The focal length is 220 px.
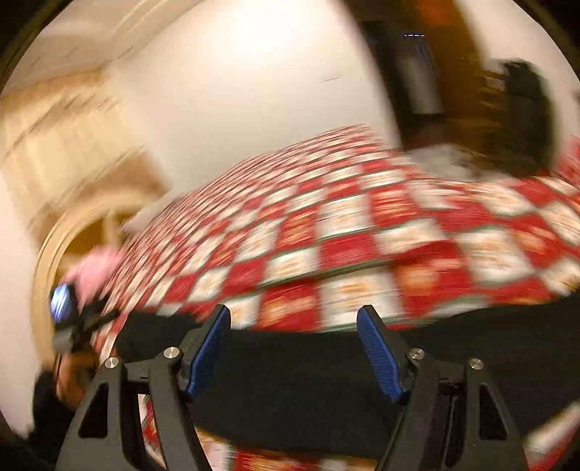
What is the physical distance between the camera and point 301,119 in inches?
78.95

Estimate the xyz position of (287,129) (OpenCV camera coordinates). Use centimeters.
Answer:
(-5.2, -123.9, 206.4)

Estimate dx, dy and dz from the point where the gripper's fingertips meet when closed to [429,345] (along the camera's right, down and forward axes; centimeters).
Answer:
(11.9, 4.8, 2.8)

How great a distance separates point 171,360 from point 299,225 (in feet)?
1.33

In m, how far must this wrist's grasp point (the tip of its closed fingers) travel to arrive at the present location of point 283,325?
0.16

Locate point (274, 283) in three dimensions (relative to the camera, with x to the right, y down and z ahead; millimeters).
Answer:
(-28, 53, 344)

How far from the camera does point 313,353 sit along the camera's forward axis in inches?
8.47

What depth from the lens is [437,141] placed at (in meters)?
2.14

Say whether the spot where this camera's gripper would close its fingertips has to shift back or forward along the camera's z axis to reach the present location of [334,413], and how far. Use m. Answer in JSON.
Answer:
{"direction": "forward", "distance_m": 0.022}

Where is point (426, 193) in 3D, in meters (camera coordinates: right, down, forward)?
(0.250, -0.104, 0.353)

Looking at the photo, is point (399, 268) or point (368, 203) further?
point (368, 203)

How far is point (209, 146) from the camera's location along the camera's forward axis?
2.15 metres

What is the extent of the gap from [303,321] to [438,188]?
1.142 ft

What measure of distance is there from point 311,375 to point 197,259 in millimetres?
460

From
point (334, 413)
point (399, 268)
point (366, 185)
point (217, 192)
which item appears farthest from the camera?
point (217, 192)

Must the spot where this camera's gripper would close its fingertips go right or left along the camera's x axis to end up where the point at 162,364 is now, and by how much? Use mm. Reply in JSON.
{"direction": "left", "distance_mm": 48}

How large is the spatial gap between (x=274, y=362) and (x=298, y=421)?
0.08 meters

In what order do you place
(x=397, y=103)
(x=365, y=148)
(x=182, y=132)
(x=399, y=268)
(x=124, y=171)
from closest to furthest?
(x=399, y=268), (x=365, y=148), (x=124, y=171), (x=182, y=132), (x=397, y=103)

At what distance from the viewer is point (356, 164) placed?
60.6cm

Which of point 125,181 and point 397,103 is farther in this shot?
point 397,103

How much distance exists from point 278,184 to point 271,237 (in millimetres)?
357

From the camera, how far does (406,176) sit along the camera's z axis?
0.44m

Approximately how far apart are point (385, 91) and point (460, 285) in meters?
2.42

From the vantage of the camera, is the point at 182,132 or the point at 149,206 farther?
the point at 182,132

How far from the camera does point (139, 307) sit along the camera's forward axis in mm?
492

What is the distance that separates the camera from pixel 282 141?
212.7 cm

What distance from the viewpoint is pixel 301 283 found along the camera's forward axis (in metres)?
0.32
